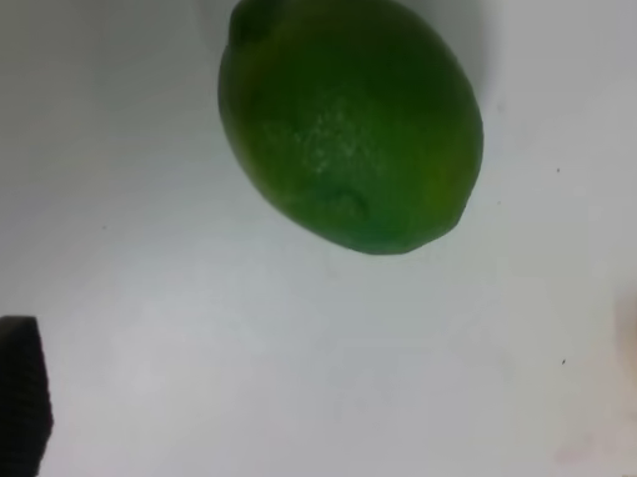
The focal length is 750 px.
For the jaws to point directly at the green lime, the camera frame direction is up.
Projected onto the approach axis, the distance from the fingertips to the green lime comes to 55mm.
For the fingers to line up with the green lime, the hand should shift 3mm to the left.
